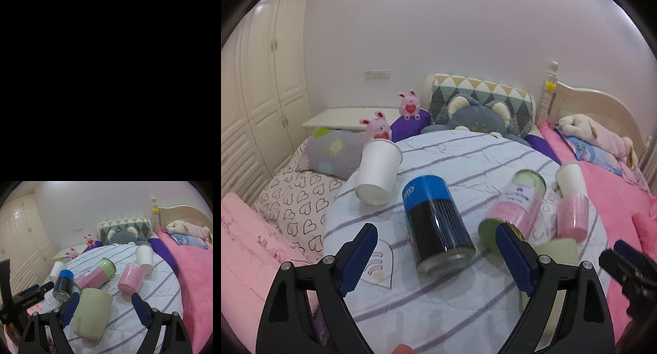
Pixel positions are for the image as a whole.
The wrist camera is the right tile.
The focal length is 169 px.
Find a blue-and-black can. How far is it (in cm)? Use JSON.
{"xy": [436, 220], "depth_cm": 16.6}
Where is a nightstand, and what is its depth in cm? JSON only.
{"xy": [348, 117], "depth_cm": 116.2}
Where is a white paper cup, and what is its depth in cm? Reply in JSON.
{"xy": [377, 174], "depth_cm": 22.6}
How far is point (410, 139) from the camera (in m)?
0.416
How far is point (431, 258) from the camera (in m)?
0.144
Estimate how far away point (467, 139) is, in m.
0.431
